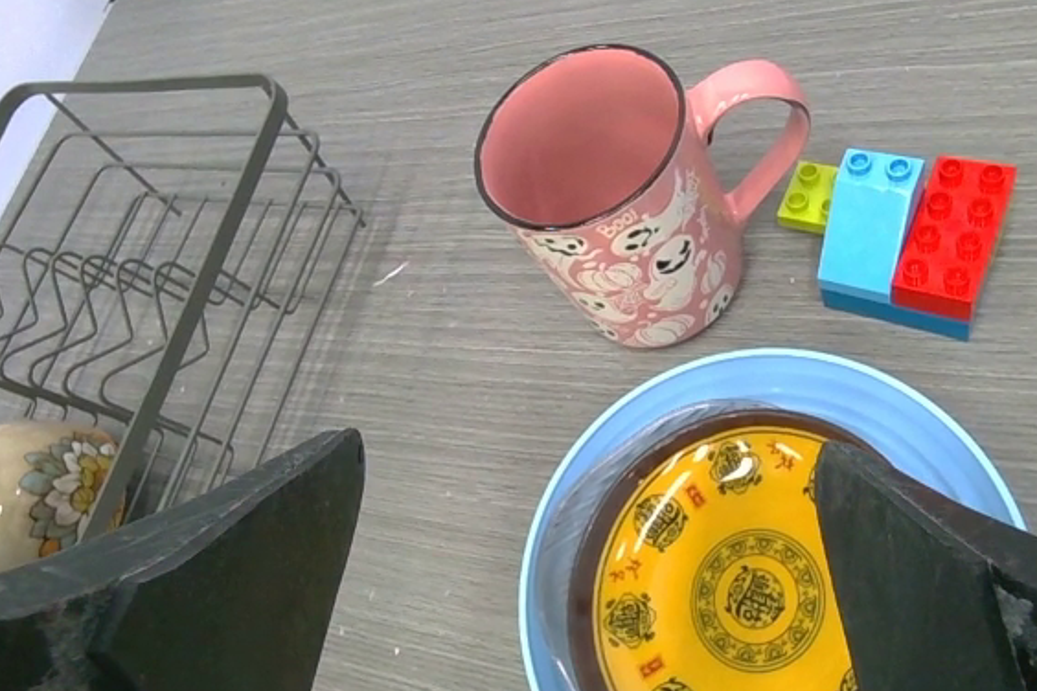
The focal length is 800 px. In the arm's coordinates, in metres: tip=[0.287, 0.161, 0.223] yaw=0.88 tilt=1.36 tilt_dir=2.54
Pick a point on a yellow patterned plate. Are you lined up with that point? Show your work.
Yellow patterned plate: pixel (710, 649)
Where the gripper would land if it went straight down: (772, 613)
Error right in the image ≈ -0.027 m
Error up in the image ≈ -0.012 m
Image right, in the arm's axes = (cos(yaw), sin(yaw)) = (cos(0.88), sin(0.88)) = (0.637, 0.771)
Image up, in the arm's axes = (-sin(yaw), cos(yaw)) = (-0.771, 0.637)
Move = error right × image right + error up × image up = -0.027 × (0.637, 0.771) + (-0.012) × (-0.771, 0.637) = (-0.008, -0.028) m
Target = tip + move = (0.287, 0.161) + (-0.008, -0.028) = (0.279, 0.133) m
Distance to move = √((-0.008)² + (-0.028)²) = 0.029 m
Lined up (within 0.02 m)? 0.029 ≥ 0.02, so no
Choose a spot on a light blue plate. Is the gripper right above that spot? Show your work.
Light blue plate: pixel (808, 383)
Where the gripper would land if it went straight down: (772, 613)
Error right in the image ≈ 0.024 m
Error up in the image ≈ 0.090 m
Image right, in the arm's axes = (cos(yaw), sin(yaw)) = (cos(0.88), sin(0.88)) = (0.637, 0.771)
Image up, in the arm's axes = (-sin(yaw), cos(yaw)) = (-0.771, 0.637)
Move = error right × image right + error up × image up = 0.024 × (0.637, 0.771) + 0.090 × (-0.771, 0.637) = (-0.054, 0.076) m
Target = tip + move = (0.287, 0.161) + (-0.054, 0.076) = (0.233, 0.237) m
Distance to move = √((-0.054)² + 0.076²) = 0.093 m
Lined up (within 0.02 m)? 0.093 ≥ 0.02, so no
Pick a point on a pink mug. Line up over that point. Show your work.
Pink mug: pixel (596, 177)
Where the gripper would land if it went straight down: (772, 613)
Error right in the image ≈ -0.055 m
Error up in the image ≈ 0.191 m
Image right, in the arm's axes = (cos(yaw), sin(yaw)) = (cos(0.88), sin(0.88)) = (0.637, 0.771)
Image up, in the arm's axes = (-sin(yaw), cos(yaw)) = (-0.771, 0.637)
Move = error right × image right + error up × image up = -0.055 × (0.637, 0.771) + 0.191 × (-0.771, 0.637) = (-0.182, 0.079) m
Target = tip + move = (0.287, 0.161) + (-0.182, 0.079) = (0.105, 0.240) m
Distance to move = √((-0.182)² + 0.079²) = 0.198 m
Lined up before the move (within 0.02 m)? 0.198 ≥ 0.02, so no
